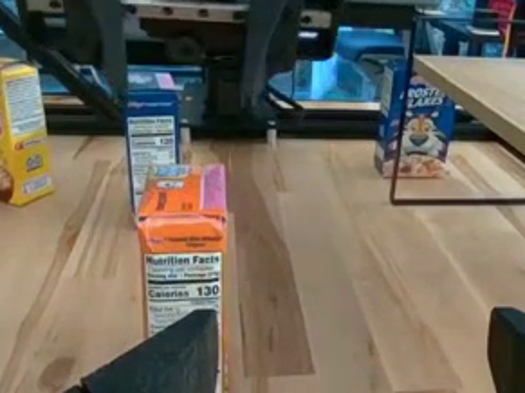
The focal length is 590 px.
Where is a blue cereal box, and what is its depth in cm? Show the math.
Location: (428, 134)
Endpoints: (380, 117), (454, 124)
Size in pixels = sqrt((454 - 380)**2 + (124 - 117)**2) = 74 px
Physical size ~ 8.0 cm
Distance = focal length * physical size / size in pixels = 590 * 8.0 / 74 = 63.8 cm
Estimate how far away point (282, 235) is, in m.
0.517
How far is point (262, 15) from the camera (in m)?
0.313
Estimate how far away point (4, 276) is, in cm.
43.1
